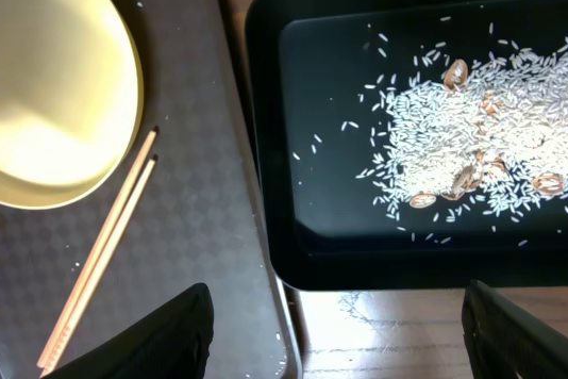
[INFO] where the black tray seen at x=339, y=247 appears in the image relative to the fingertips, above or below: Above.
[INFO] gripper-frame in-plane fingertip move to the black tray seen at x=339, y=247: Right 0.6 cm, down 7.8 cm.
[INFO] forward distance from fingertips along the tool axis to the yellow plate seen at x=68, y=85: 18.9 cm.
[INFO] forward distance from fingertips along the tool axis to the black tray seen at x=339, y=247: 14.4 cm.
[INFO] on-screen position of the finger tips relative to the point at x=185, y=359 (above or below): Above.
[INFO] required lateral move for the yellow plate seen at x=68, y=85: Left.
